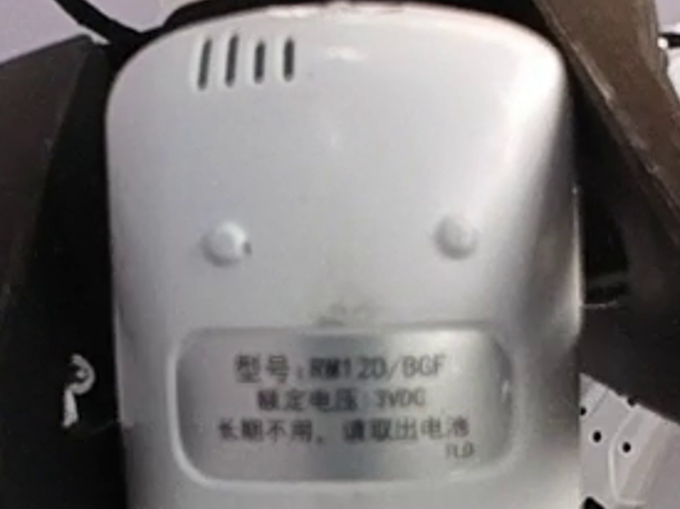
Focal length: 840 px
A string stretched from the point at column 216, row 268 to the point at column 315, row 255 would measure 0.008 m.
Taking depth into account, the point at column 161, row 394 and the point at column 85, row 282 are 0.022 m apart.
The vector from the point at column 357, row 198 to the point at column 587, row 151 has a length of 0.023 m.
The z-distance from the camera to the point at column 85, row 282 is 0.087 m.
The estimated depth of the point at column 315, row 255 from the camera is 0.068 m.
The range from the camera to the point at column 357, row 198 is 0.068 m.
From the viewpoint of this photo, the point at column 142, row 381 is 0.072 m away.
